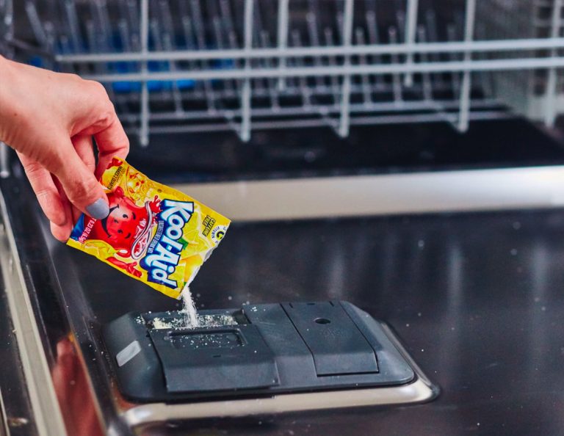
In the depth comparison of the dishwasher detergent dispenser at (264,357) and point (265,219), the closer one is the dishwasher detergent dispenser at (264,357).
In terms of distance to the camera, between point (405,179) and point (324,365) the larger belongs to point (405,179).
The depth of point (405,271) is 1.3 m.
